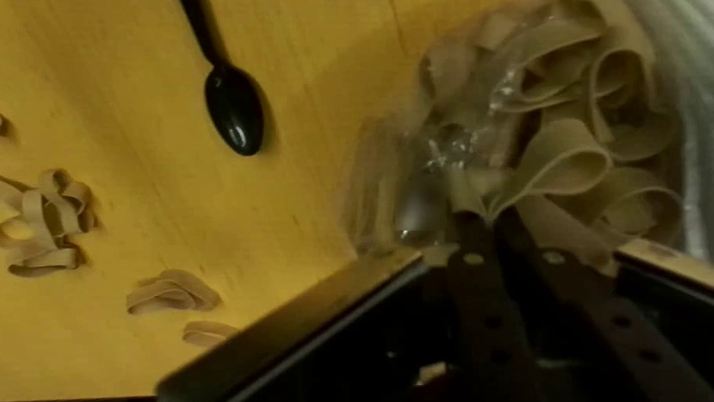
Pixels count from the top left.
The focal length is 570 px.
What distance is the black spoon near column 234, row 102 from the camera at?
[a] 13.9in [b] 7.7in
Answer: a
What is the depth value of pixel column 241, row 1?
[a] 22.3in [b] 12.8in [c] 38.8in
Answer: b
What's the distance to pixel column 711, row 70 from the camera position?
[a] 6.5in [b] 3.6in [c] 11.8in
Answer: a
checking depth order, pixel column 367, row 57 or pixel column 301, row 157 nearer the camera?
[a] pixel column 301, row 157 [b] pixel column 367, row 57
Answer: b
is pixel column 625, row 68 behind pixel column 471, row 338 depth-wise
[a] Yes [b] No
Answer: a
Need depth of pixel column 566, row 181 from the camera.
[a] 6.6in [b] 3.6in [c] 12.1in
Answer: a
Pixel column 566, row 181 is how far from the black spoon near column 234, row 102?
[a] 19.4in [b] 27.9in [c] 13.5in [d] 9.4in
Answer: d
